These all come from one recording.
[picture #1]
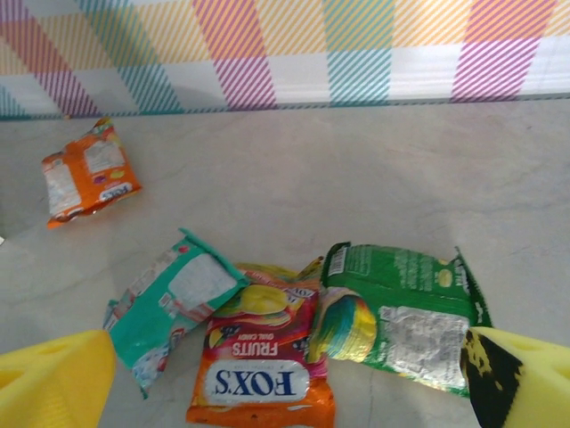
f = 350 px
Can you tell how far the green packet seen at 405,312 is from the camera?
307 millimeters
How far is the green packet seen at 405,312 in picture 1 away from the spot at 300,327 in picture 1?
94 millimeters
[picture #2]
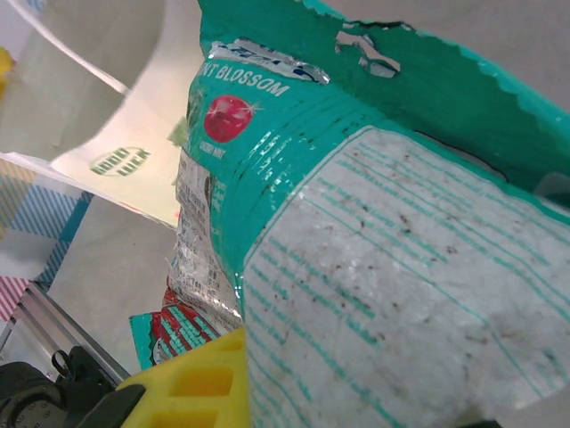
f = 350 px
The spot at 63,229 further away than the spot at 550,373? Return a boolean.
True
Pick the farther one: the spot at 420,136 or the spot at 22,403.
The spot at 22,403
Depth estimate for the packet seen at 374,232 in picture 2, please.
59 millimeters
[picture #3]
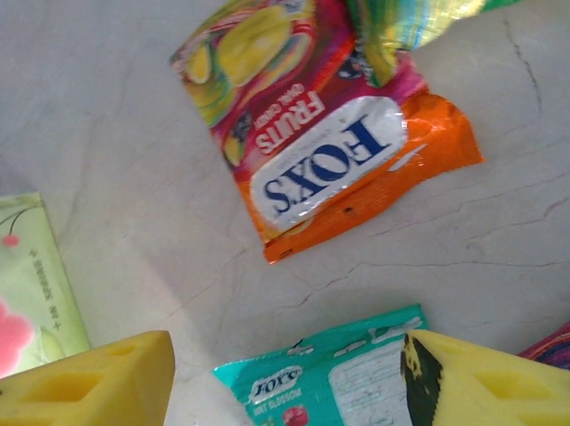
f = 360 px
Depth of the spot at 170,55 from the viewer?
263 millimeters
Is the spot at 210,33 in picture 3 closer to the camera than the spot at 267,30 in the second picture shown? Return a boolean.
False
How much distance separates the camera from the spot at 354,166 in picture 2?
65 millimeters
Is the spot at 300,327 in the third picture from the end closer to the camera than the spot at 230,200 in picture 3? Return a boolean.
False
